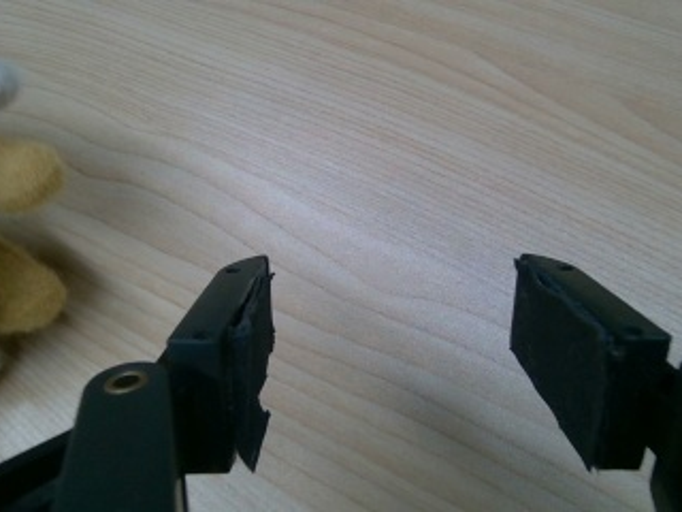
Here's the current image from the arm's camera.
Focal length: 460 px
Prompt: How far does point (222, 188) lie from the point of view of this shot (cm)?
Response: ~18.0 cm.

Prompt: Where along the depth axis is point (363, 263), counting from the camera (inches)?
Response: ~6.3 in.

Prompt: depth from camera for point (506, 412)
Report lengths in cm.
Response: ~13.5 cm.

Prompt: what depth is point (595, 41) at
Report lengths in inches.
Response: ~7.6 in.

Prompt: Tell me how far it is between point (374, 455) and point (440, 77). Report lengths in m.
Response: ~0.149 m.

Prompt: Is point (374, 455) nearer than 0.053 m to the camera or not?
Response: No.

